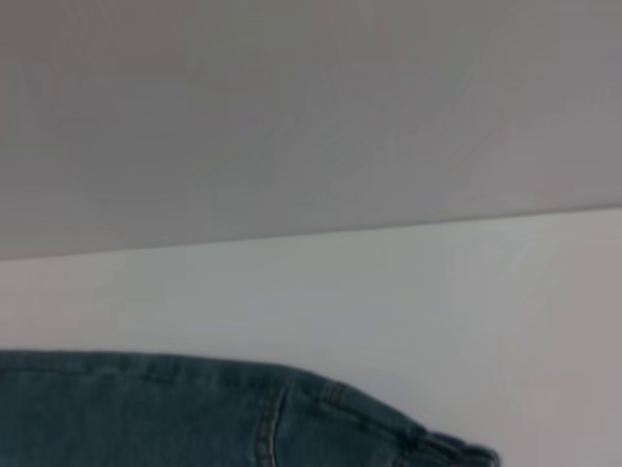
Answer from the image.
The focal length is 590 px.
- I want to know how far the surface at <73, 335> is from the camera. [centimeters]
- The distance between the lens and the surface at <73, 335> is 44.1 cm.
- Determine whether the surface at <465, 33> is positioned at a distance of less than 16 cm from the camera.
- no
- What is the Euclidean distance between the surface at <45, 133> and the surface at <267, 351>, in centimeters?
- The distance of the surface at <45, 133> from the surface at <267, 351> is about 20.9 cm.
